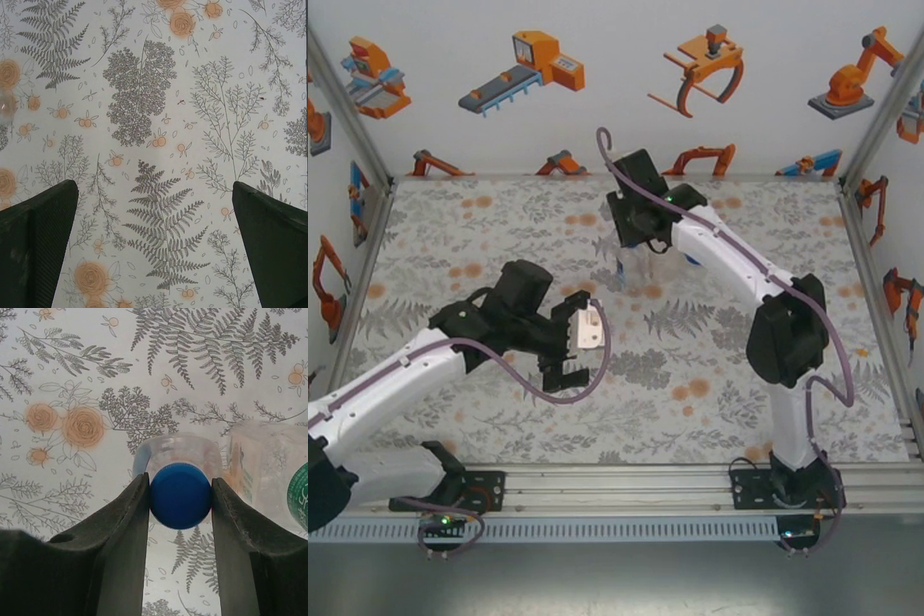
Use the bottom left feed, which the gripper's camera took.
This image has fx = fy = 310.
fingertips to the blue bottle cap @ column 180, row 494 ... 1.0 centimeters
